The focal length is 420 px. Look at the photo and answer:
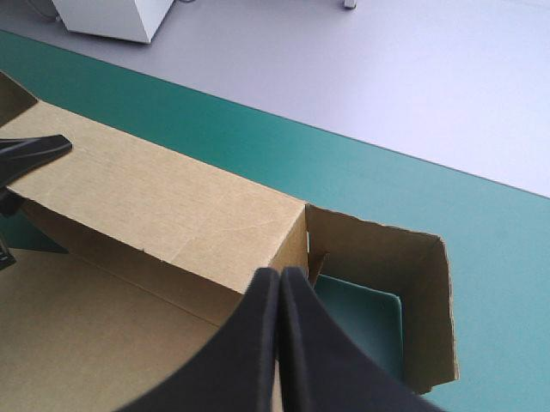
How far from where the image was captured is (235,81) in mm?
1613

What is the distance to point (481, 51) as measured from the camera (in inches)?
63.27

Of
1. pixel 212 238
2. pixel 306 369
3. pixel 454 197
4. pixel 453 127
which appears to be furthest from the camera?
pixel 453 127

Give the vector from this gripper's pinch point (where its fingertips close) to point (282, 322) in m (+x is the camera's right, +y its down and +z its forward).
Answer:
(0.001, 0.001, -0.019)

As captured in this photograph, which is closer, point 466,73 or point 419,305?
point 419,305

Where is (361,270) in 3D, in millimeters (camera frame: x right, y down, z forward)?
(93, 90, 453)

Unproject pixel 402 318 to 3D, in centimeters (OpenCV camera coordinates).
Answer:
(13.9, 14.3, 46.1)

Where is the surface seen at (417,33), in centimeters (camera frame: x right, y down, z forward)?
(56.2, -60.2, 168.0)

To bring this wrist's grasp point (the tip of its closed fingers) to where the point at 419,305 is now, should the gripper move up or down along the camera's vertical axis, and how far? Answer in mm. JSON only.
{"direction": "down", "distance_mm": 82}

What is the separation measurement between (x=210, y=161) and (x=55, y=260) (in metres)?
0.224

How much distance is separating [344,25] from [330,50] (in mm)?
153

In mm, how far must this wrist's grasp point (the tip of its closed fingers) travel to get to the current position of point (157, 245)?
193

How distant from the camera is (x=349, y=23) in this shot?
5.698 feet

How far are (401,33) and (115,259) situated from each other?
1.525 metres

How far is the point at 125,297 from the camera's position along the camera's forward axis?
0.486 metres

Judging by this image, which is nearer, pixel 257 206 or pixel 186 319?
pixel 257 206

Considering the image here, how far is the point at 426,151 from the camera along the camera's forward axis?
1388 millimetres

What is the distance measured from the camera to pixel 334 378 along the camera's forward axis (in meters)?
0.069

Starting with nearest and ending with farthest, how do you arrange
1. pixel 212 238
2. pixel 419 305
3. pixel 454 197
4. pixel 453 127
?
pixel 212 238 < pixel 419 305 < pixel 454 197 < pixel 453 127

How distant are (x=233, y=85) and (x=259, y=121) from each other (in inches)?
41.10

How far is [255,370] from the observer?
7.1 centimetres

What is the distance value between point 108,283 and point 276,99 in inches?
45.93

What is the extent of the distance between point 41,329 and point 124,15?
1486mm

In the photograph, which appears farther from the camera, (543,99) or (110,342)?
(543,99)

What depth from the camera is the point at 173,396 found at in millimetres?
62

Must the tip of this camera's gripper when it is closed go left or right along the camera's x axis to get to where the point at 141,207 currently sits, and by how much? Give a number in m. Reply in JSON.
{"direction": "left", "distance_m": 0.101}

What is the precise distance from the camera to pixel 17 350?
459 millimetres
